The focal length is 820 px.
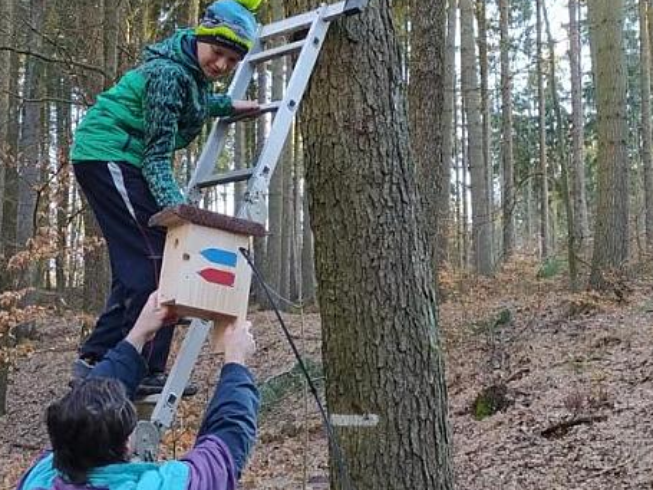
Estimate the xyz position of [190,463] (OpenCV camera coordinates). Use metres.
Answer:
(-0.35, 0.57, 2.14)

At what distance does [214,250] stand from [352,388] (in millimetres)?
810

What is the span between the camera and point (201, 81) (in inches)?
141

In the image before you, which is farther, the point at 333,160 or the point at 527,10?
the point at 527,10

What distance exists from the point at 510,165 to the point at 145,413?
19904 mm

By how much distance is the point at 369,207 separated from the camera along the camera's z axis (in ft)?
10.6

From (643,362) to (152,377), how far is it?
737cm

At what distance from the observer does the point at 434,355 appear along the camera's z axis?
3.29m

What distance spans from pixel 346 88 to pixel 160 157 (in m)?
0.80

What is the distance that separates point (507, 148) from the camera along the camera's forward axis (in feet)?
73.1

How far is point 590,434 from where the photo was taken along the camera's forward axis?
8110 millimetres

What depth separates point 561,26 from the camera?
902 inches

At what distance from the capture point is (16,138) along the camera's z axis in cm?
1563

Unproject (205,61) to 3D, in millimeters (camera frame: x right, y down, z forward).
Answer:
(-513, -783, 3505)

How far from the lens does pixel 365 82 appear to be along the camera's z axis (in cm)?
328

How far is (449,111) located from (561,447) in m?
9.72

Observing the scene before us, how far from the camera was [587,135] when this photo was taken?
33.8 meters

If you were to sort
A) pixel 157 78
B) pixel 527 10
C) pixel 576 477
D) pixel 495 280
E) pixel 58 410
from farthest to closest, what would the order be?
pixel 527 10
pixel 495 280
pixel 576 477
pixel 157 78
pixel 58 410

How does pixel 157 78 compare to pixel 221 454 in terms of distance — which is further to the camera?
pixel 157 78

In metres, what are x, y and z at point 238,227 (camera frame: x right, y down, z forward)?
(-0.31, -0.06, 2.90)

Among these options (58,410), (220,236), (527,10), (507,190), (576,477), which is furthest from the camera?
(527,10)

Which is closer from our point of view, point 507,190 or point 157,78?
point 157,78

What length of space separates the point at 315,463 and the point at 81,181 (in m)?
6.12
